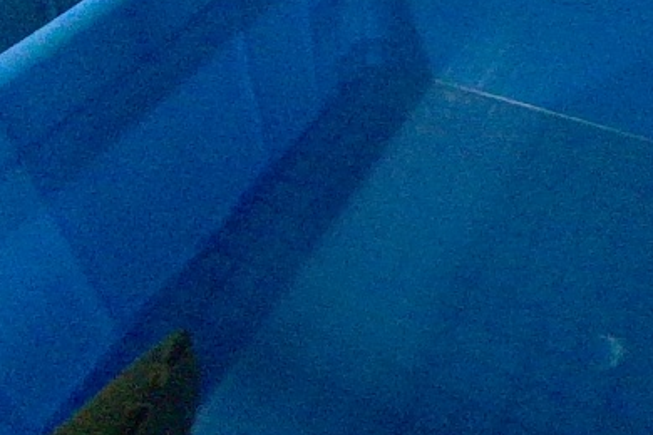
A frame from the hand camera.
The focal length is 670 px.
Query: Am I, at my fingertips, closer than 40cm to the ribbed blue crate near (27, 174)?
Result: yep
